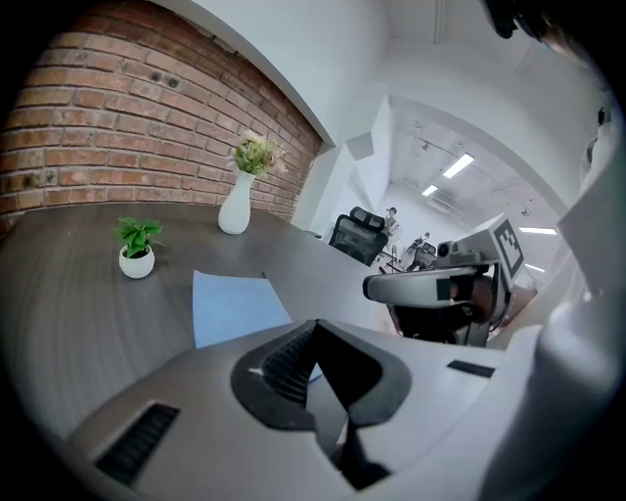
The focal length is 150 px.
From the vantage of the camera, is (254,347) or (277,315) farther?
(277,315)

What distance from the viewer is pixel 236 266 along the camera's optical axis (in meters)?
0.311

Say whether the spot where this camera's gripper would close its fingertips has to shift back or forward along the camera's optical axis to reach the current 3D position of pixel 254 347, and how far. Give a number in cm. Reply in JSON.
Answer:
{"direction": "back", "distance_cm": 4.5}

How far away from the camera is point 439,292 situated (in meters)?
0.094

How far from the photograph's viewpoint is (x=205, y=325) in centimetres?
16.0

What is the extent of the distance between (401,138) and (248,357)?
13.038 feet

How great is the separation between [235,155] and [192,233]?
0.260 meters

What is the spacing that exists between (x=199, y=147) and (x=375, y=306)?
0.862 metres

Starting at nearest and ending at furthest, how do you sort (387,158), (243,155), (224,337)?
(224,337) → (243,155) → (387,158)

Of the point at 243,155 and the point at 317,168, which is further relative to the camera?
the point at 317,168

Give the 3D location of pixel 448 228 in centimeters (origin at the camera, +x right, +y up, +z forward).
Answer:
(435.0, 71.2, 376.1)

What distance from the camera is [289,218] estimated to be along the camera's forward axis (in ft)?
4.067

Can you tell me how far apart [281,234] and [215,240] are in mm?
308

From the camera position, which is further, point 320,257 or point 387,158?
point 387,158

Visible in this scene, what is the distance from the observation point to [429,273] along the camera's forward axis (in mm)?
99

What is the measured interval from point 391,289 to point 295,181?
1.134 meters

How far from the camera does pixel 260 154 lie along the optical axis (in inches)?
13.91

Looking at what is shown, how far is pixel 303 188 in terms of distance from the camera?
3.891 feet

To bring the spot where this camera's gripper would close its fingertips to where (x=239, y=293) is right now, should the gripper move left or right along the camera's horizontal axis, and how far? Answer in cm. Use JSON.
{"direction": "left", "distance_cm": 14.0}

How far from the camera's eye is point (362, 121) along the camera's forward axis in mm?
890

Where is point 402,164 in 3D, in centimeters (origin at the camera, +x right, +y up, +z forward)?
(256.6, 248.4, 353.9)

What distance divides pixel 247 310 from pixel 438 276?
248mm

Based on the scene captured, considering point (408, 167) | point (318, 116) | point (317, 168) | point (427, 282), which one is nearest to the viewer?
point (427, 282)

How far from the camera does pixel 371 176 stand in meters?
2.246

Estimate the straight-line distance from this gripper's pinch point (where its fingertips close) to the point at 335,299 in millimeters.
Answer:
265

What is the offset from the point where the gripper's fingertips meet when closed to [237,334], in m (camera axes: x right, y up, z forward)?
(-0.111, -0.060, 0.060)

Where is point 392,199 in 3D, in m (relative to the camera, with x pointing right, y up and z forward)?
(2.613, 1.706, 4.402)
